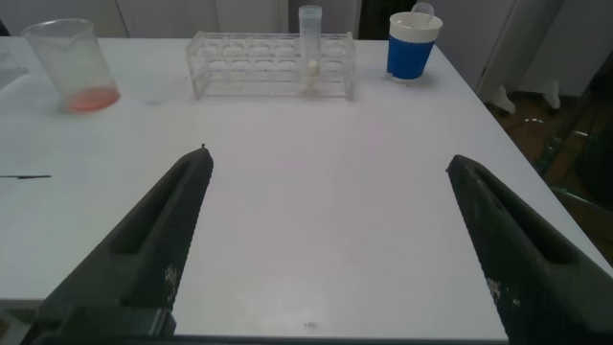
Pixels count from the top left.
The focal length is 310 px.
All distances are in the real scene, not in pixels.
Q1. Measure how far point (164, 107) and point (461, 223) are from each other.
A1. About 41.5 cm.

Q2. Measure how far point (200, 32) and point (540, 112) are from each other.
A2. About 192.8 cm.

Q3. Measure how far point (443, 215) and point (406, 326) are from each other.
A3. About 12.4 cm.

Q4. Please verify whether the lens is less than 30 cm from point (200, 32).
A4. Nope.

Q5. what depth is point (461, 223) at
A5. About 30.3 cm.

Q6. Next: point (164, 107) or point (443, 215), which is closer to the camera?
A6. Point (443, 215).

